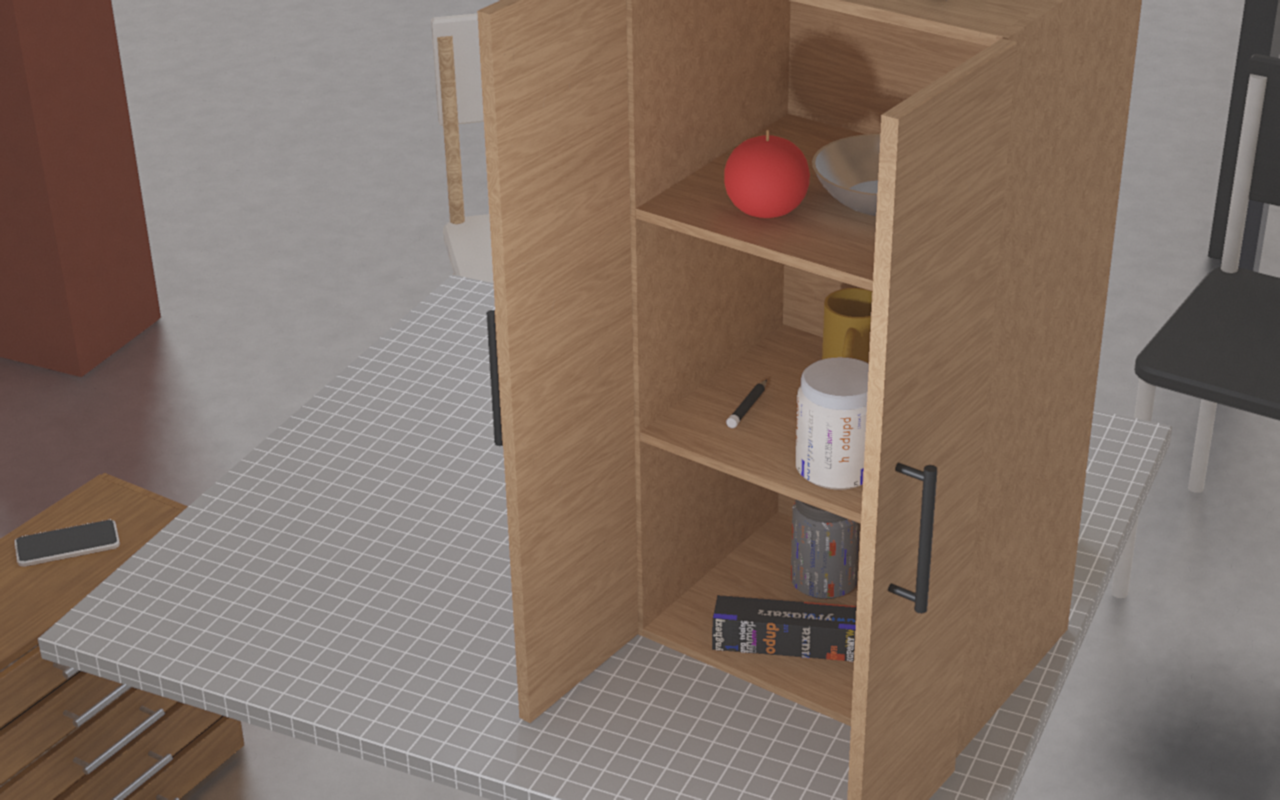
Question: What's the distance to the box at pixel (784, 628) from the camera position in m?
Answer: Around 2.09 m.

Question: Tell me how far into the scene the pen at pixel (746, 404) sits, measured from the camera. (in m)
Answer: Around 2.05 m.

Question: Assess if the jar at pixel (823, 552) is at a larger distance from the camera than the spot at pixel (239, 71). True or false?
Answer: False.

